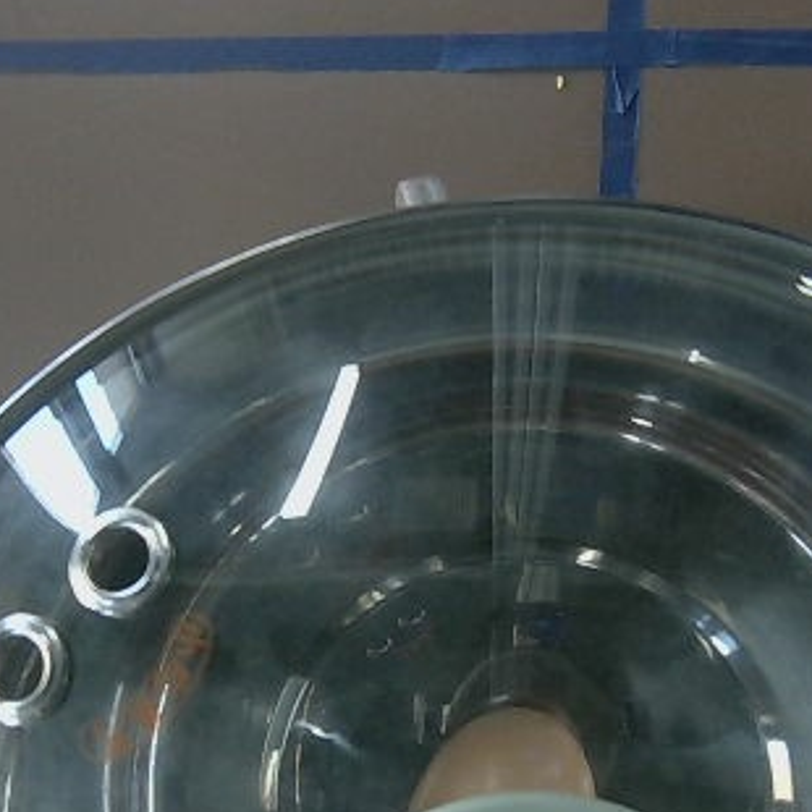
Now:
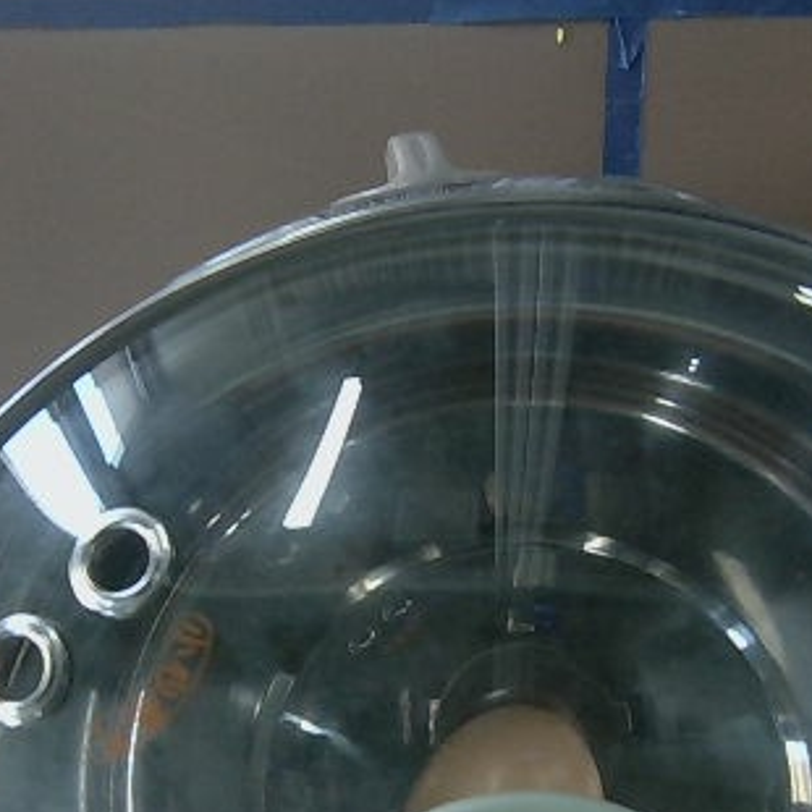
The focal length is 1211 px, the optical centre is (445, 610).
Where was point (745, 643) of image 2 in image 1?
[729, 649]
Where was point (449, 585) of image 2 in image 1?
[453, 594]
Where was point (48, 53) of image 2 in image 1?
[79, 96]
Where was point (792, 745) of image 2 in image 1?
[774, 746]
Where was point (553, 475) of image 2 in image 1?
[551, 493]
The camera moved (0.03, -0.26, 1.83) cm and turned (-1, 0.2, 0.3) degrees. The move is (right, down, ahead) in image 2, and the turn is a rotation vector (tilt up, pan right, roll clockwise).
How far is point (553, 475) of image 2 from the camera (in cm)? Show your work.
Same point in image 1: (551, 493)
Lens distortion: small
Without the rotation = (551, 493) rotated by (1, -0.2, -0.3) degrees = (546, 471)
Disparity in x = 546 - 553 = -7 px, too small to triangulate
Estimated depth: about 24.0 cm
